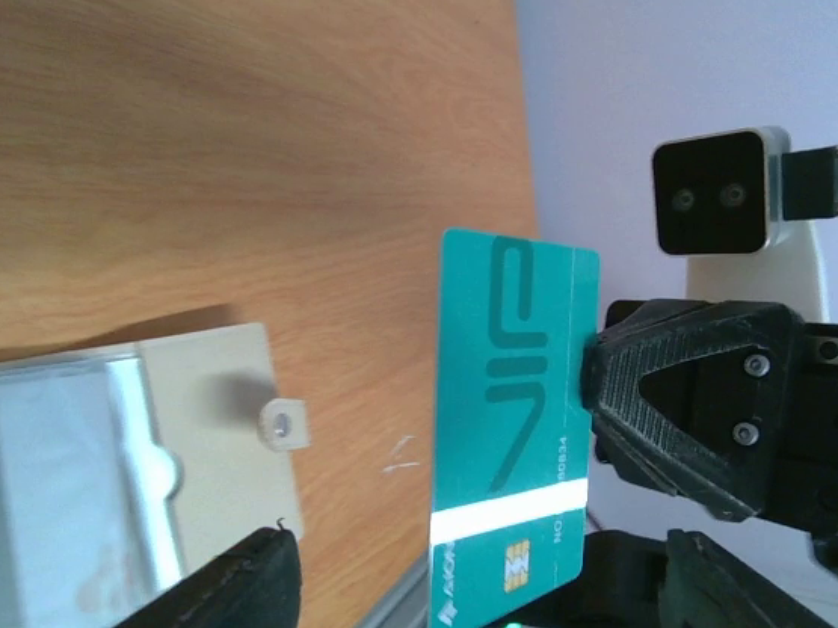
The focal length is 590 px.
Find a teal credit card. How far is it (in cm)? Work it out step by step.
Pixel: (518, 299)
Endpoints: (500, 618), (521, 240)
Size in the image = sqrt((521 - 500)**2 + (618 - 240)**2) = 379 px
True size ~ 8.4 cm
Distance = focal length * true size / size in the image = 590 * 8.4 / 379 = 13.1 cm
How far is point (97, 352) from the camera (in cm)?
20.7
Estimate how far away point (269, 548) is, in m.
0.087
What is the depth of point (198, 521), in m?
0.238
